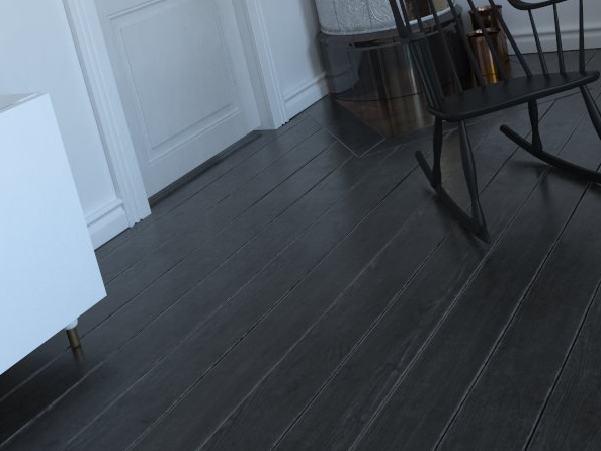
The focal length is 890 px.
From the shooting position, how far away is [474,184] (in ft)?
8.61

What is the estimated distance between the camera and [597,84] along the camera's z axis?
3.80 meters

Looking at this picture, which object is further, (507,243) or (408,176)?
(408,176)

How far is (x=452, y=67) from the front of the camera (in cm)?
300

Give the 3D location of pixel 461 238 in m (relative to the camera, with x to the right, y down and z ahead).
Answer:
(0.49, 0.04, 2.73)

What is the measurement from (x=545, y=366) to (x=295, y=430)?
0.57m

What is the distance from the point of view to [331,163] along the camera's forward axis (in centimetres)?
362

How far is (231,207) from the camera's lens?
11.2 ft

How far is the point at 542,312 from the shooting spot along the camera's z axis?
2.26 m

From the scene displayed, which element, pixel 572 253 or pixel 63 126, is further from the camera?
pixel 63 126

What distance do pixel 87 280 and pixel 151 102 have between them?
124 centimetres

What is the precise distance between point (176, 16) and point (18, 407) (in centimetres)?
187

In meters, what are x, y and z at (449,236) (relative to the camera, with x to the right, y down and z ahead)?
(0.46, 0.03, 2.77)

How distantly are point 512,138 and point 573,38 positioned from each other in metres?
1.40

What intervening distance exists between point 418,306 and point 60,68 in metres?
1.58

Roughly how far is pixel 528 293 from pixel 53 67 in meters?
1.81

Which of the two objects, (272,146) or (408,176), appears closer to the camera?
(408,176)

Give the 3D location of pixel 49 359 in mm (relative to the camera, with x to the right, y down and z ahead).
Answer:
(-701, 364, 2634)

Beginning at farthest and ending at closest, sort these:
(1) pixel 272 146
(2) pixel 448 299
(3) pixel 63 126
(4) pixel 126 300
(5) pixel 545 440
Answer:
(1) pixel 272 146 → (3) pixel 63 126 → (4) pixel 126 300 → (2) pixel 448 299 → (5) pixel 545 440

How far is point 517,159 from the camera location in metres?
3.21

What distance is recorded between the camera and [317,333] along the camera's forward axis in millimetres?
2423

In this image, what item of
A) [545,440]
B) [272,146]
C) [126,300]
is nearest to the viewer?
[545,440]

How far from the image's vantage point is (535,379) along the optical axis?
6.64 ft
